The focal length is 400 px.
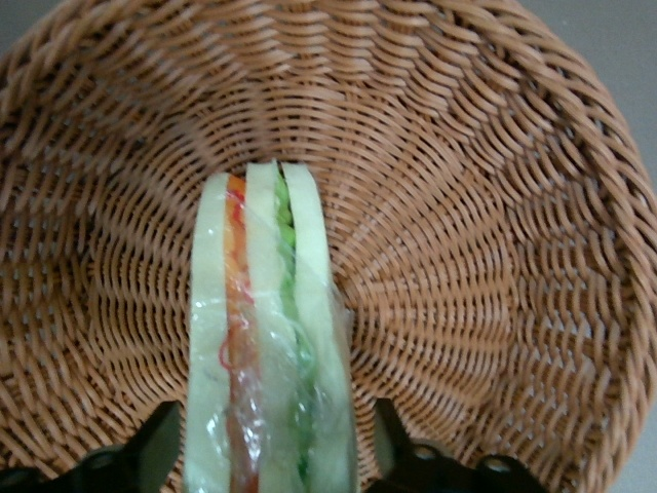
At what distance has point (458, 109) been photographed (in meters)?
0.171

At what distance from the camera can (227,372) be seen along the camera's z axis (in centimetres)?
11.6

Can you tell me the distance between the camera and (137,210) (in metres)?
0.188

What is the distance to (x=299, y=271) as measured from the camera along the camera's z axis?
14.0 centimetres

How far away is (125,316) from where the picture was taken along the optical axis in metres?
0.197

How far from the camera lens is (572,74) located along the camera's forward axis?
140mm

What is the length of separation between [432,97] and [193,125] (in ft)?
0.355

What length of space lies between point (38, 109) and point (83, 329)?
106 millimetres

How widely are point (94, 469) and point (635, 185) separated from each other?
7.61 inches

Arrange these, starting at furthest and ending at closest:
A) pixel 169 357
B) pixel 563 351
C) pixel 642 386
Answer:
1. pixel 169 357
2. pixel 563 351
3. pixel 642 386

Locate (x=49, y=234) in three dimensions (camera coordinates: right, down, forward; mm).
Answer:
(-127, -8, 178)

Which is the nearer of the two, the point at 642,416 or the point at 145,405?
the point at 642,416

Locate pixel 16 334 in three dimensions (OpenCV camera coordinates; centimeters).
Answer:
(-13.9, 3.7, 17.5)

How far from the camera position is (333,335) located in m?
0.131

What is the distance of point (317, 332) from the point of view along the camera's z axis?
128mm

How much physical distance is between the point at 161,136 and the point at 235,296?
0.097m

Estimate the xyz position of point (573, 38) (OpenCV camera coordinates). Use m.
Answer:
(0.116, -0.102, 0.190)

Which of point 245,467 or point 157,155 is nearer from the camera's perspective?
point 245,467

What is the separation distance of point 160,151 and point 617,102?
0.222 meters

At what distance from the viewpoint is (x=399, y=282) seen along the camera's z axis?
0.624ft

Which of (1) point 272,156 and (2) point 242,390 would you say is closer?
(2) point 242,390

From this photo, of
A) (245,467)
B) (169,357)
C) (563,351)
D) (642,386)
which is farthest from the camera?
(169,357)

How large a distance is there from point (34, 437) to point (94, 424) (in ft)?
0.078
